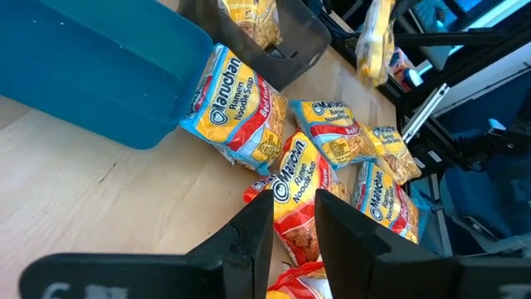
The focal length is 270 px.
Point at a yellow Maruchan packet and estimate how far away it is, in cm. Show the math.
Position in the image: (397, 163)
Endpoints: (376, 127), (406, 180)
Size in the image = sqrt((406 - 376)^2 + (180 - 127)^2) = 61 px
True size ≈ 10.3 cm
Depth = focal length * true size / size in the image = 270 * 10.3 / 61 = 45.6 cm
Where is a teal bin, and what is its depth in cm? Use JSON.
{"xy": [104, 58], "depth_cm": 26.8}
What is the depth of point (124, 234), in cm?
21.1
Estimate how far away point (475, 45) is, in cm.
52.6
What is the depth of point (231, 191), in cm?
28.5
